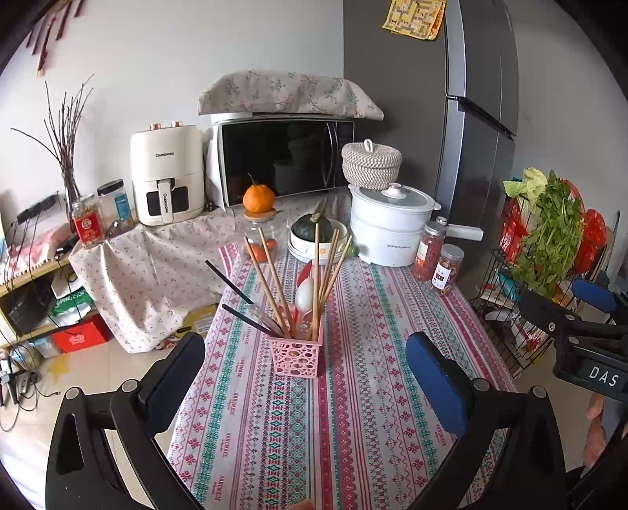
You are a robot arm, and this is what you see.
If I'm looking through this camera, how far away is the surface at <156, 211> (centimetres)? 60.6
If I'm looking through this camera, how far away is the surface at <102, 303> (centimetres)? 57.5
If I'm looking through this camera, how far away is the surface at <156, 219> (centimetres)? 61.6
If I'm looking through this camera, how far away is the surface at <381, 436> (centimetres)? 27.5
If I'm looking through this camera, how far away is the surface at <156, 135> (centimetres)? 50.5
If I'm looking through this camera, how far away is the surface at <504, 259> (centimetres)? 50.6
